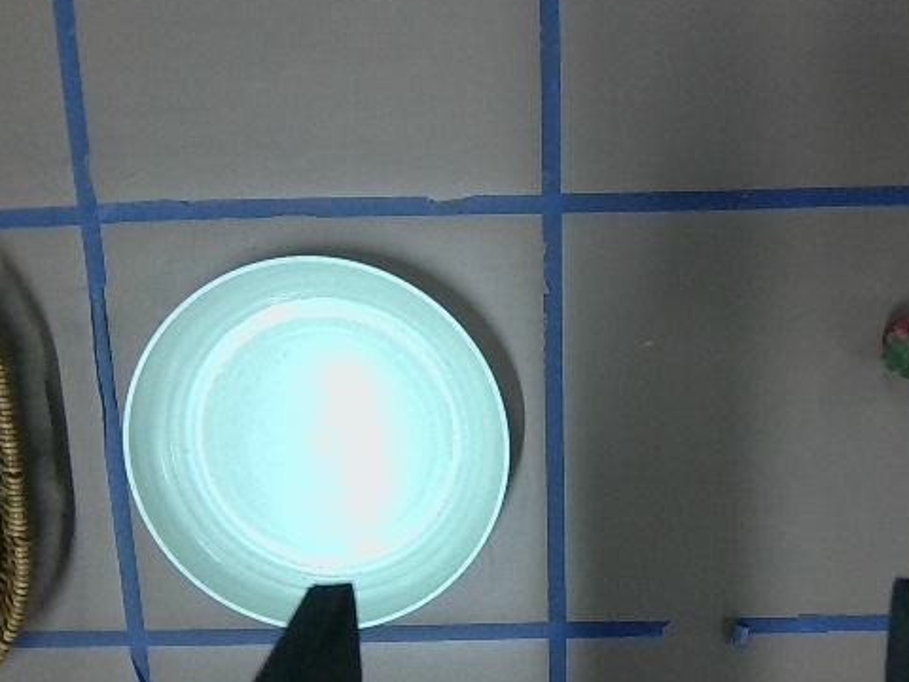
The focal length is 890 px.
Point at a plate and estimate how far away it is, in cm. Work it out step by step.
Pixel: (319, 432)
Opposite edges: (123, 436), (508, 444)
Apparent size = √((508 - 123)² + (444 - 436)²) = 385 px
Real size ≈ 19.7 cm
Depth = focal length · real size / apparent size = 890 · 19.7 / 385 = 45.5 cm
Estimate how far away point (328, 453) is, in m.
0.47
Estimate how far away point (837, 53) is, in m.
0.44
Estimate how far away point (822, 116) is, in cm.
44.6
